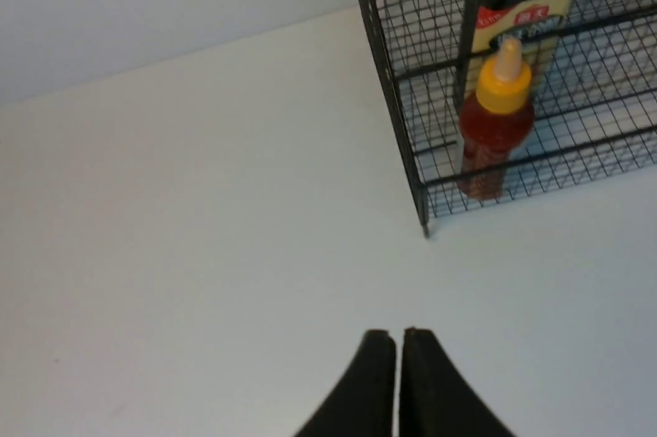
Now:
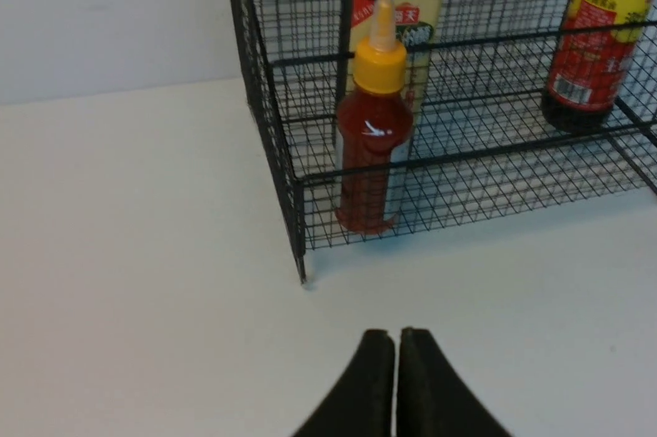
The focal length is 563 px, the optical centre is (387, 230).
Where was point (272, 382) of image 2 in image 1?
hidden
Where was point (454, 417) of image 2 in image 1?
on the gripper
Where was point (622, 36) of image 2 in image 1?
out of view
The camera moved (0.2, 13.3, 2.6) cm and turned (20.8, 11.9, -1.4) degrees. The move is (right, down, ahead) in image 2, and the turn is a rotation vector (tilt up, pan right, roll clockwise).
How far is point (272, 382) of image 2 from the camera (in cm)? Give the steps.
In image 1: hidden, so can't triangulate
Estimated depth ~ 38.4 cm
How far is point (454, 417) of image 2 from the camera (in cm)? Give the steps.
In image 1: it moves with the camera, so can't triangulate
Estimated depth ~ 8.1 cm
